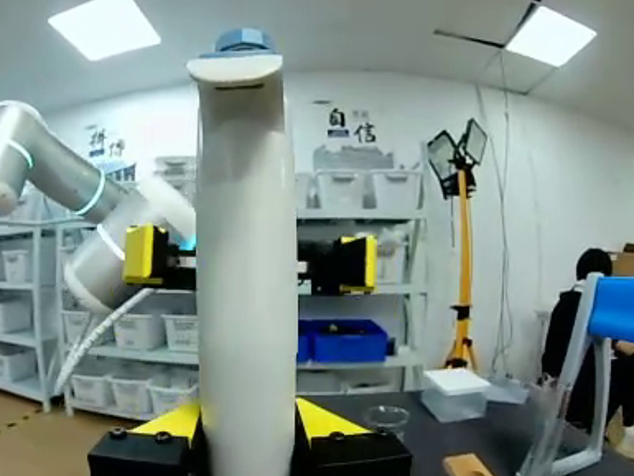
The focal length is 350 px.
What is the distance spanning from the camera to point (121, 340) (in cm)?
182.3

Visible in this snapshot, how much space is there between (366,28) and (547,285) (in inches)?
94.77

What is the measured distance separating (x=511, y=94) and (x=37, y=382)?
4.728m

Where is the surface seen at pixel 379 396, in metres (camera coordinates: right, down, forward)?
(0.149, 0.340, 0.703)

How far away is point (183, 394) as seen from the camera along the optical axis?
1727 millimetres

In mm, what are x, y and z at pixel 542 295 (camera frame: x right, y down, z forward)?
(1928, 408, 2452)

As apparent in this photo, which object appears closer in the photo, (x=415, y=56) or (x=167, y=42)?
(x=167, y=42)

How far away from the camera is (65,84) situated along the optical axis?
7.121ft

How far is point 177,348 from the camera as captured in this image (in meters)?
1.894

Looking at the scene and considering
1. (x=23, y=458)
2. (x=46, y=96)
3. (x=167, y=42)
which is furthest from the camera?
(x=46, y=96)

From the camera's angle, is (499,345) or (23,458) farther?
(499,345)

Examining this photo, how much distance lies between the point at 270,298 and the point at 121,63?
285.6 cm

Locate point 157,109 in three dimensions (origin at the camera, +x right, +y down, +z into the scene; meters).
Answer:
(-1.258, -1.097, 2.512)

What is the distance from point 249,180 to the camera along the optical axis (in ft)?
0.251

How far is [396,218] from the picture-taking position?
194.4 centimetres

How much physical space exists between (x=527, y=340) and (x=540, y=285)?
452mm

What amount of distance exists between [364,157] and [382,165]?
14.5 centimetres

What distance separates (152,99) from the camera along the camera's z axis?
252.3 cm

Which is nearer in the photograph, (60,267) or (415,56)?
(60,267)

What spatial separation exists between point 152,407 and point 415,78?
10.200 feet

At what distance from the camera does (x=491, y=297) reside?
95.46 inches

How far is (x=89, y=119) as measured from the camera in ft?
8.169

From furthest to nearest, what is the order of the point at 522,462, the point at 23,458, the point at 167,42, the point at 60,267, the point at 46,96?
1. the point at 46,96
2. the point at 167,42
3. the point at 60,267
4. the point at 23,458
5. the point at 522,462
